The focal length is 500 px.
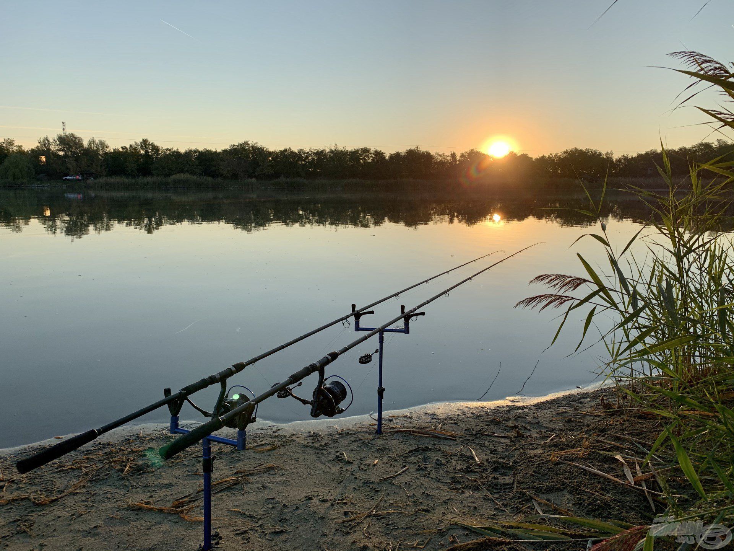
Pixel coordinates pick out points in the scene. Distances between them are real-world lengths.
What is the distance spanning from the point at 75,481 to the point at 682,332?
3.68 metres

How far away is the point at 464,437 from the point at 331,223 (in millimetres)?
17693

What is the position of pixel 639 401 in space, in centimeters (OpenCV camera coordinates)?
(123, 57, 229)

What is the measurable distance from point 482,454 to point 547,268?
8410 millimetres

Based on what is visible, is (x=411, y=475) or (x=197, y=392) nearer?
(x=411, y=475)

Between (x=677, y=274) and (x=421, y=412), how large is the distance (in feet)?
7.54

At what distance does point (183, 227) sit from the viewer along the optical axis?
1892 cm

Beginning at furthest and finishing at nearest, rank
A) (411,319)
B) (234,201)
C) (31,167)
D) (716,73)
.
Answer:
(31,167) → (234,201) → (411,319) → (716,73)

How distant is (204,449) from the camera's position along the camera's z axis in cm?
233

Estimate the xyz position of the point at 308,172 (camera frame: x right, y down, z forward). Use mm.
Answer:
(-9128, -16072, 79000)

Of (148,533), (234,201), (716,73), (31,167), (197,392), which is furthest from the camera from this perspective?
(31,167)

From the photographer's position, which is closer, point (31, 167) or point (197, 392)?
point (197, 392)

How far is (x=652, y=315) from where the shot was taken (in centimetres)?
288

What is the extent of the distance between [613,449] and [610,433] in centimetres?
26

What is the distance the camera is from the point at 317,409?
302 cm

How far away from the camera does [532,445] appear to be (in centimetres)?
355

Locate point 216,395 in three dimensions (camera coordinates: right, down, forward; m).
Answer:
(-1.45, 1.16, 4.87)

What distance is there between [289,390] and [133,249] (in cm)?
1219

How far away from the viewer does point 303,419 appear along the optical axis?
175 inches

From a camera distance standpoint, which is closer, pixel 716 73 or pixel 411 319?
pixel 716 73

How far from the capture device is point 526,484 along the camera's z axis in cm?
301

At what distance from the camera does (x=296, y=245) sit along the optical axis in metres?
14.5

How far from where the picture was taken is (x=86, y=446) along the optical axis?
12.4 feet
